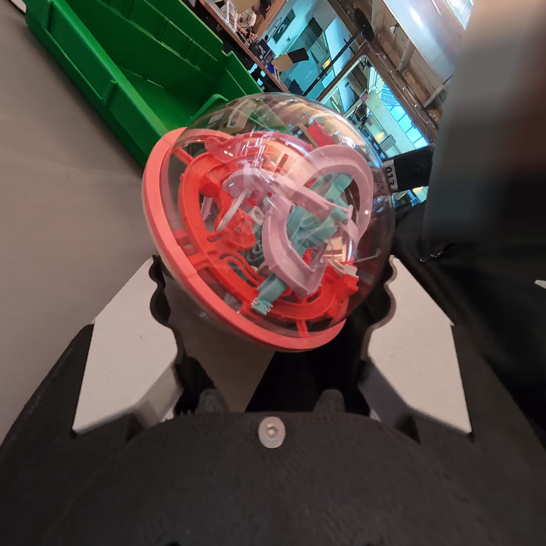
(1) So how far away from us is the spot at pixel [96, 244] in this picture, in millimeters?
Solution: 151 millimeters
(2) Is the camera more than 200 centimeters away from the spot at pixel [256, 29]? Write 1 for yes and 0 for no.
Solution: 1
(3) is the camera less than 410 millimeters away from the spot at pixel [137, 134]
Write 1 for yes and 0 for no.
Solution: 1
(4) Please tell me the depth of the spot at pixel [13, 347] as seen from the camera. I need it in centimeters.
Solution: 10.0 centimeters
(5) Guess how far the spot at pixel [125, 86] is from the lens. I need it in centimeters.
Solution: 18.4 centimeters
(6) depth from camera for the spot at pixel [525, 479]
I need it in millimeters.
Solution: 46 millimeters
